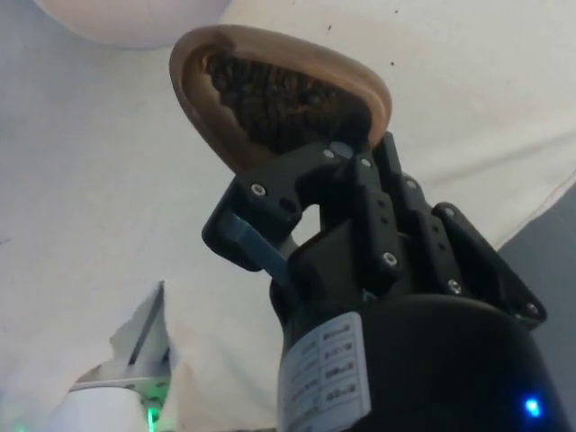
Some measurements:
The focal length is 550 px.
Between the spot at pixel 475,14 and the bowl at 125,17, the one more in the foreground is the bowl at 125,17.
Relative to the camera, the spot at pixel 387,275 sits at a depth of 137 millimeters.
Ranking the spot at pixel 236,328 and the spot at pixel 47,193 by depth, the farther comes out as the spot at pixel 236,328.
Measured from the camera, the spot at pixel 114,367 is 658 millimeters away.
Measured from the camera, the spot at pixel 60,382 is 622 millimeters away.
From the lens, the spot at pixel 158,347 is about 659 millimeters away.
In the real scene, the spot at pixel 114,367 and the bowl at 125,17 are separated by 466 millimeters, point to point.
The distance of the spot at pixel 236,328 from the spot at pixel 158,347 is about 95 millimeters.
